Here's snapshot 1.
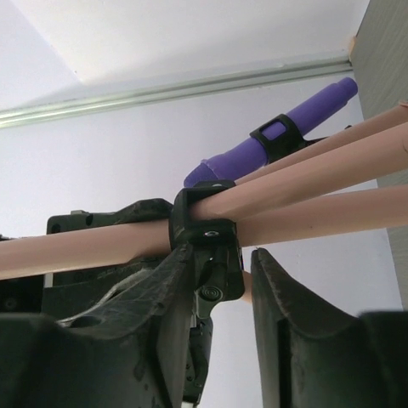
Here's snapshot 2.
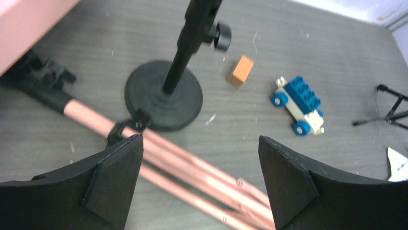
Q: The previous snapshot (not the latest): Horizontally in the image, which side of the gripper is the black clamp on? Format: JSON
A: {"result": "right"}
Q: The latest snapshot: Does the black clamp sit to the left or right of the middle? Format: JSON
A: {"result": "left"}
